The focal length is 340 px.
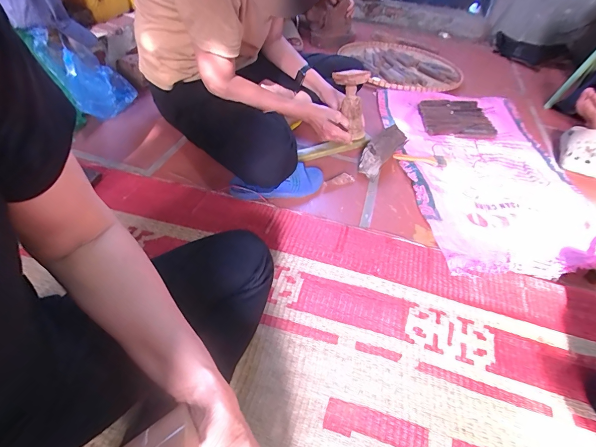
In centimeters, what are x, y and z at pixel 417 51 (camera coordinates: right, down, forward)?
(48.7, -70.0, 138.1)

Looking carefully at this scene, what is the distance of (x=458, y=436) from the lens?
0.464 m

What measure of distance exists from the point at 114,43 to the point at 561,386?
4.348ft

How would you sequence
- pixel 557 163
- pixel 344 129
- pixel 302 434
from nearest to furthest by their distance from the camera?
pixel 302 434 → pixel 344 129 → pixel 557 163

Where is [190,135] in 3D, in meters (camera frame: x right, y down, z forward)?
(-0.262, -0.215, 0.827)

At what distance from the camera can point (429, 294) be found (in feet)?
2.031

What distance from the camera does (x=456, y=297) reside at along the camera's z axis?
62.2cm

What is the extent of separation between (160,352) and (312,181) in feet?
1.795

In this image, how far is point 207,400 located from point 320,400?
0.228m

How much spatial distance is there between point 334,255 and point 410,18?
1.393 m

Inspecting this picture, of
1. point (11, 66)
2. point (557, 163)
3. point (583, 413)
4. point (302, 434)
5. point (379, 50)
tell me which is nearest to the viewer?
point (11, 66)

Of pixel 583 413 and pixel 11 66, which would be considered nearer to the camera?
pixel 11 66

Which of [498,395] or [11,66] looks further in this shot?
[498,395]

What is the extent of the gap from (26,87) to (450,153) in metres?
0.953

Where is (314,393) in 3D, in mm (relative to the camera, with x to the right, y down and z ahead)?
(24, 247, 492)

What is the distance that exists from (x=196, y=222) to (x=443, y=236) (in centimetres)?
51.7

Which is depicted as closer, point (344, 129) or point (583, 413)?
point (583, 413)

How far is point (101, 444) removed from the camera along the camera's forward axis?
1.391 ft

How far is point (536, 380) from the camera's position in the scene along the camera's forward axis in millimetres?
522

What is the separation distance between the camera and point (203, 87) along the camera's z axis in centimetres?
79.6

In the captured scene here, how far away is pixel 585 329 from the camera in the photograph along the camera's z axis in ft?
1.931

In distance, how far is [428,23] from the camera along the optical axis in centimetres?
162.9

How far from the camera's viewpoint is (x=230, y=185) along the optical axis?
0.752m
